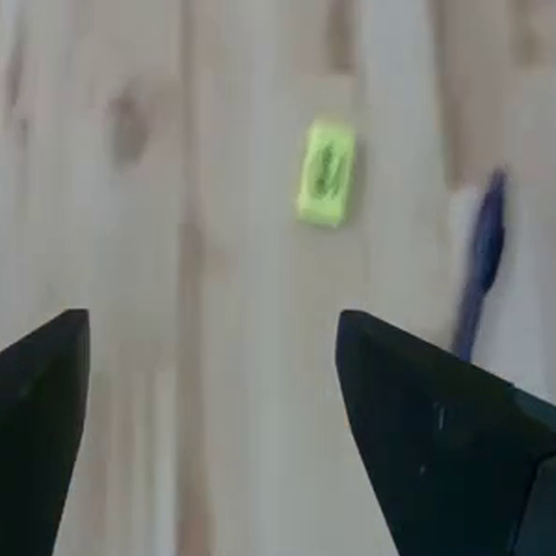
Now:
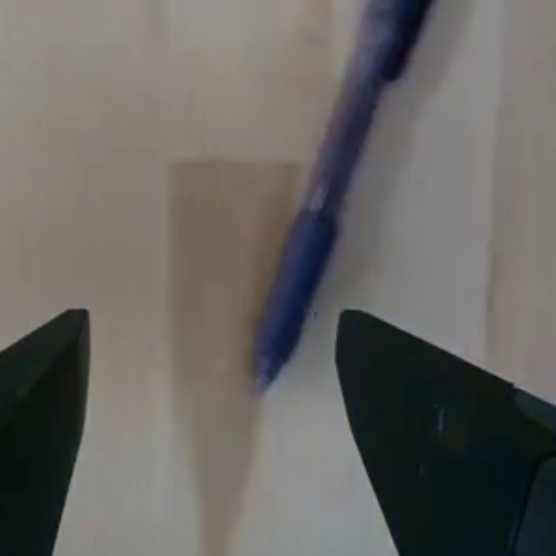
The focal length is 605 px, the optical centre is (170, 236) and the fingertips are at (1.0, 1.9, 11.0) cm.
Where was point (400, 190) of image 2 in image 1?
[498, 351]
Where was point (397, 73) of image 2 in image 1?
[488, 286]
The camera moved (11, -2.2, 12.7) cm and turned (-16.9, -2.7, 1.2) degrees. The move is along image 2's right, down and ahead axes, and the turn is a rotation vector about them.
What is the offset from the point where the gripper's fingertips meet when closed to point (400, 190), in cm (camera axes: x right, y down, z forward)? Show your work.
Same point in image 1: (498, 351)
Lens distortion: small
Corrected for the turn = (498, 351) rotated by (16.9, 2.7, -1.2) degrees = (533, 164)
Shift in x = 533 - 400 = 133 px
Pixels from centre = 533 - 170 = 363 px
Depth = (focal length · move right - pixels from centre · move ahead) / shift = (605 · 11 - 363 · 12.7) / 133 = (6655 - 4610.1) / 133 = 2044.9 / 133 = 15.4 cm
Right of the camera = (x - centre x) · depth / focal length = (400 - 170) · 15.4 / 605 = 5.9 cm
Down from the camera = (y - centre y) · depth / focal length = (190 - 236) · 15.4 / 605 = -1.2 cm
From the fingertips = (right, down, depth) - fingertips = (5.9, -1.2, 15.4) - (1.0, 1.9, 11.0) = (4.9, -3.1, 4.4) cm
Would closing now pinch that exact spot? no
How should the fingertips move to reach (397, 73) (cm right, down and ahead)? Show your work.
Same point in image 1: (488, 286)
Lens distortion: small
Corrected for the turn = (488, 286) rotated by (16.9, 2.7, -1.2) degrees = (532, 97)
Shift in x = 532 - 397 = 135 px
Pixels from centre = 532 - 170 = 362 px
Depth = (focal length · move right - pixels from centre · move ahead) / shift = (605 · 11 - 362 · 12.7) / 135 = (6655 - 4597.4) / 135 = 2057.6 / 135 = 15.2 cm
Right of the camera = (x - centre x) · depth / focal length = (397 - 170) · 15.2 / 605 = 5.7 cm
Down from the camera = (y - centre y) · depth / focal length = (73 - 236) · 15.2 / 605 = -4.1 cm
From the fingertips = (right, down, depth) - fingertips = (5.7, -4.1, 15.2) - (1.0, 1.9, 11.0) = (4.7, -6.0, 4.2) cm
Would closing now pinch that exact spot? no
